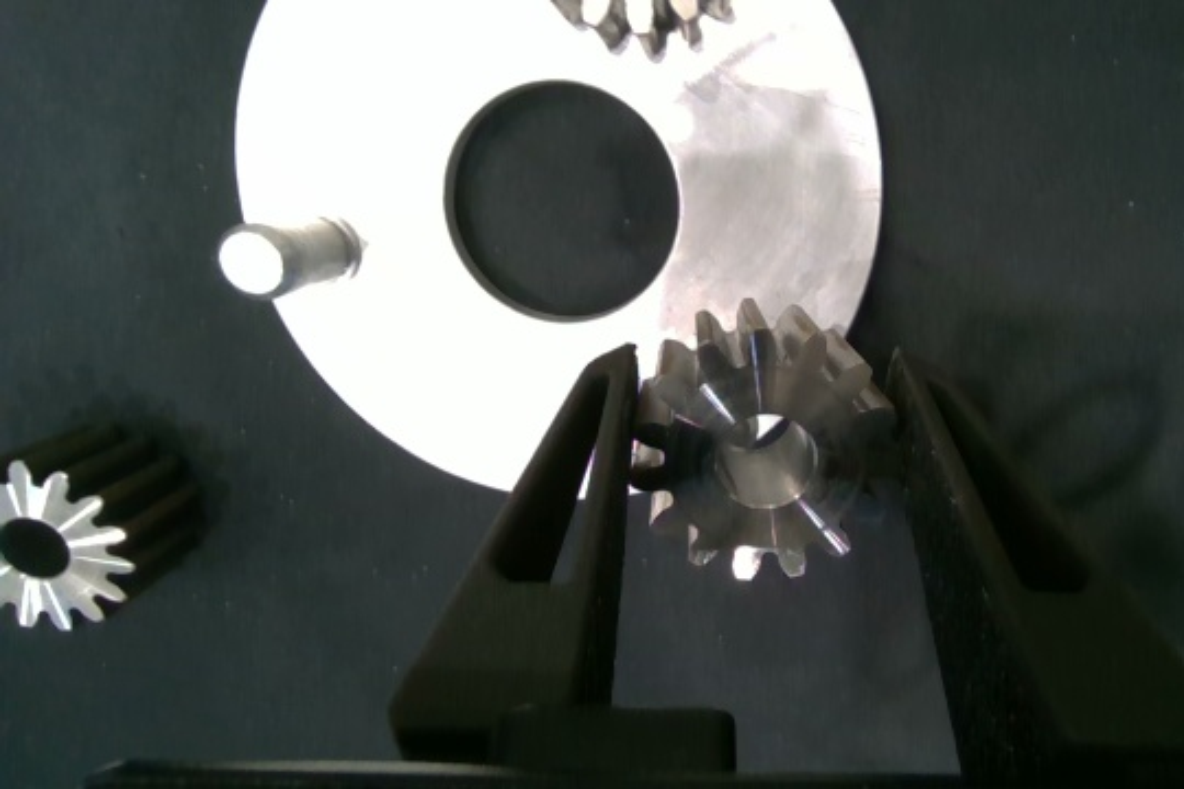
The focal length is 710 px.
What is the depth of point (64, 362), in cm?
16.4
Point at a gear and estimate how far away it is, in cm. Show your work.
Location: (768, 413)
Edge pixels: (641, 398), (863, 476)
Apparent size = √((863 - 641)² + (476 - 398)²) = 235 px
Actual size ≈ 3.6 cm
Depth = focal length × actual size / apparent size = 710 × 3.6 / 235 = 10.9 cm
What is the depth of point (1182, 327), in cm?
16.7
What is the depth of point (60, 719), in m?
0.194
